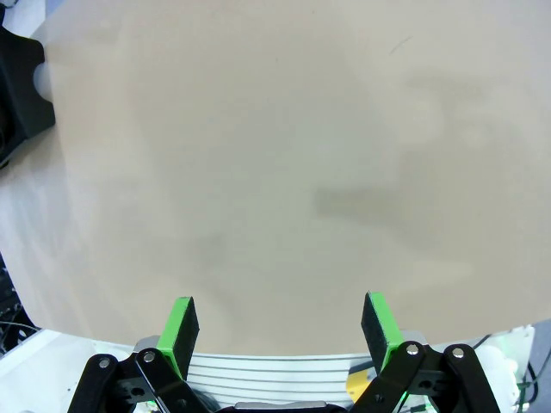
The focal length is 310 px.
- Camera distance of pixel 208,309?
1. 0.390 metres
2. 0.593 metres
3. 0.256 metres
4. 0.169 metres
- 1. 0.390 metres
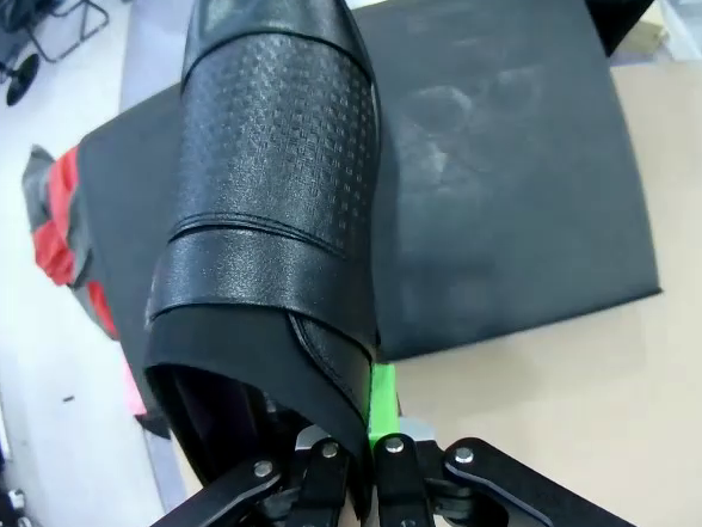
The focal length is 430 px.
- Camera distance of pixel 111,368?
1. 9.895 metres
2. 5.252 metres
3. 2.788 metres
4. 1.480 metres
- 4. 1.480 metres
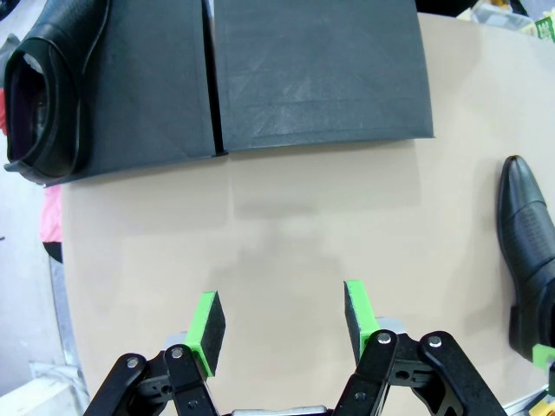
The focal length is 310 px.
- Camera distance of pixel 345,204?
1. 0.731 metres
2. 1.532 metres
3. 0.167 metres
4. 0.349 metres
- 4. 0.349 metres
